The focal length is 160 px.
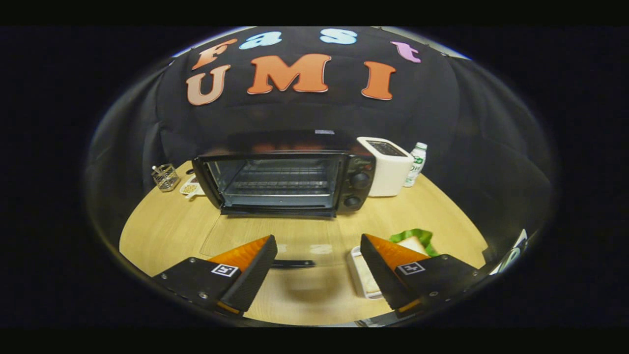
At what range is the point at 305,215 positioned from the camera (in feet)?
1.198

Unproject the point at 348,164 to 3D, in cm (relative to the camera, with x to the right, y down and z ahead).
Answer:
(5.4, -4.0, 29.0)

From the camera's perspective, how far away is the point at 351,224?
14.69 inches

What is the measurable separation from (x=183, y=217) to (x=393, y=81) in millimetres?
1056

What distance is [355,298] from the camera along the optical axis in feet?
0.688

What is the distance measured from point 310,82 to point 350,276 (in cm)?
79.8

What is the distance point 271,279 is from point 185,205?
40.1 centimetres

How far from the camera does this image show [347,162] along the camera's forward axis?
0.290 metres

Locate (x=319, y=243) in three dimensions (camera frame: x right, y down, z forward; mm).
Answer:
(1, 148, 323)

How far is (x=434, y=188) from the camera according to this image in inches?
20.69

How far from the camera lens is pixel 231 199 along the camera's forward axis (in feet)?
1.241

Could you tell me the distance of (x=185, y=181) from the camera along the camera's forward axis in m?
0.543

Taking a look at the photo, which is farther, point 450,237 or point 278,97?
point 278,97

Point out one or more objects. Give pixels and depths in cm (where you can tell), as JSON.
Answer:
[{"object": "small bottle", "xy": [416, 164]}, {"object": "wire basket", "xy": [165, 177]}, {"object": "white toaster", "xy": [388, 166], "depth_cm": 38.8}, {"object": "wooden table", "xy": [162, 231]}, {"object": "toaster oven", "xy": [285, 179]}, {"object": "white tray", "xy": [356, 273], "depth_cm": 22.1}]

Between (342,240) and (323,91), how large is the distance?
68.5 cm

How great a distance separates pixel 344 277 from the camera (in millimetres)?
252

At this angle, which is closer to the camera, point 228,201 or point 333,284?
point 333,284

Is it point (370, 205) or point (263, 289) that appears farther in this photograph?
point (370, 205)
